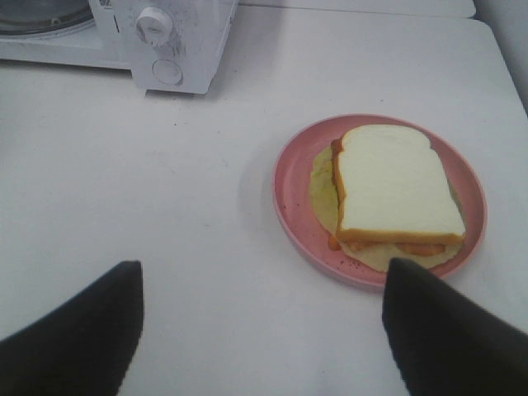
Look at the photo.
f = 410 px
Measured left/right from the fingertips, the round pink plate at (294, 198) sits 3.9 centimeters right.
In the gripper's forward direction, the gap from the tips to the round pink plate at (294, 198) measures 29.5 centimeters.
